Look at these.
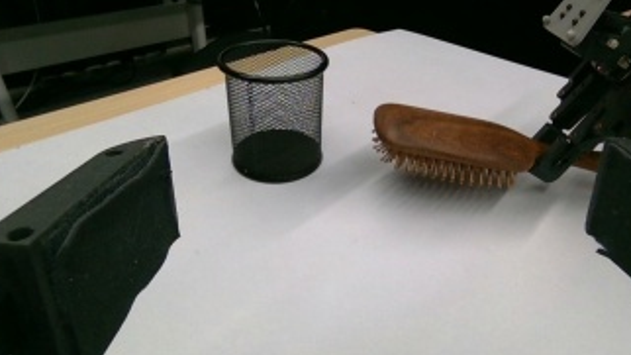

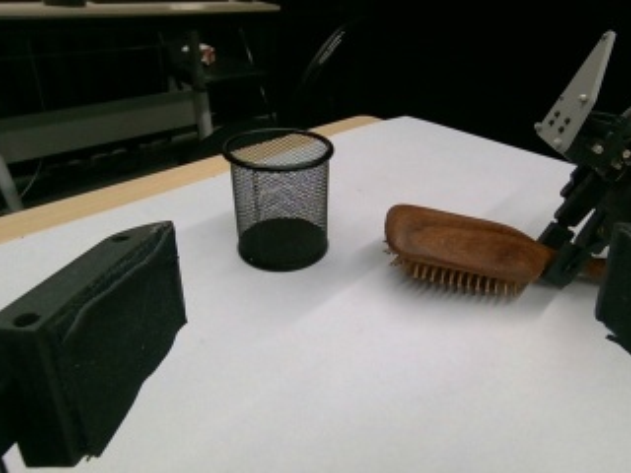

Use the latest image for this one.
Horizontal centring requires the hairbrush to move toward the left.
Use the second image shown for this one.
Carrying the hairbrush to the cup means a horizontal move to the left in the frame.
